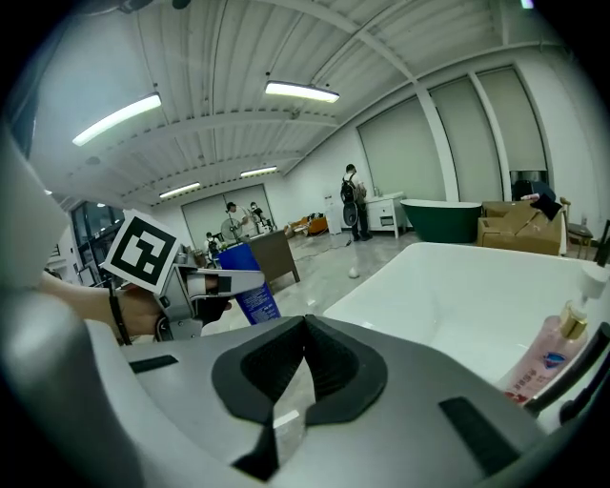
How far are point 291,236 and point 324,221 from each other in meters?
1.33

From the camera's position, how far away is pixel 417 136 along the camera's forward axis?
183.0 centimetres

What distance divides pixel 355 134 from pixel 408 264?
3.49 metres

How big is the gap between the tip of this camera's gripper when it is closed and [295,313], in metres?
1.36

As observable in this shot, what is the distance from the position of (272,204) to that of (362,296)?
552.1 cm

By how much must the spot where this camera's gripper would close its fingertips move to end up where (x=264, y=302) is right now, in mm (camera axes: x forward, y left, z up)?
(107, 58, -35)

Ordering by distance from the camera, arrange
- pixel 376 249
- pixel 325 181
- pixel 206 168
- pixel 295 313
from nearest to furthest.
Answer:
pixel 295 313 < pixel 376 249 < pixel 206 168 < pixel 325 181

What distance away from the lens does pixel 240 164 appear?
352.0cm

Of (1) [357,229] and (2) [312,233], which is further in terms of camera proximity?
(2) [312,233]

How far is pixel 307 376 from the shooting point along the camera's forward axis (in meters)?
0.71

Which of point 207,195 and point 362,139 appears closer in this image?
point 362,139

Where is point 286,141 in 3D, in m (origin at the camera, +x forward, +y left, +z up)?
(3.392, 0.531, 2.827)

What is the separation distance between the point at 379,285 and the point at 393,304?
4.00 inches

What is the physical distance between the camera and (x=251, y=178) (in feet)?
16.48

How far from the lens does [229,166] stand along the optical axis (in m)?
3.38

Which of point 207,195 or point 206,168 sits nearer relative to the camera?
point 206,168

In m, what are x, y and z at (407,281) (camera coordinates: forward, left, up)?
(0.516, -0.415, -0.145)

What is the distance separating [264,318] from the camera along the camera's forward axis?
0.688 ft

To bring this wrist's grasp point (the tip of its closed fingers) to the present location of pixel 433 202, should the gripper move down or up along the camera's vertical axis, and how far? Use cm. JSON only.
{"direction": "up", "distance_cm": 78.3}

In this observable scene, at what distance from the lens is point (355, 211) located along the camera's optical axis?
8.662 ft

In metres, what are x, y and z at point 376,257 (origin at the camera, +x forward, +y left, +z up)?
(1.949, -1.011, -0.163)

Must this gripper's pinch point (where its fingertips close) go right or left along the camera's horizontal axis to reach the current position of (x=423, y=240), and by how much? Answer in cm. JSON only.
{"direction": "right", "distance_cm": 192.1}

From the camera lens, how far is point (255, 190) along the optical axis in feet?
16.87

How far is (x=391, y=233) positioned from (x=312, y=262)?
1783mm

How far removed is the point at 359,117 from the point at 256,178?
405.5 centimetres

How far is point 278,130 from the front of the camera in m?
2.73

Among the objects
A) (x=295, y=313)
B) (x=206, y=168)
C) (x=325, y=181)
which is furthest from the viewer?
(x=325, y=181)
